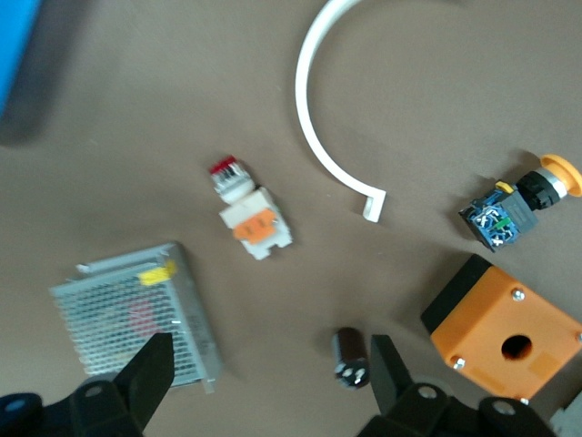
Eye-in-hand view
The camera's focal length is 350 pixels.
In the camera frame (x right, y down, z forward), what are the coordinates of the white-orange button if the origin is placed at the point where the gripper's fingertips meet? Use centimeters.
(-2.2, -6.3, 10.4)

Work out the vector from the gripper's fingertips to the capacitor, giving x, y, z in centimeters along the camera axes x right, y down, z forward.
(5.6, 4.5, 11.3)

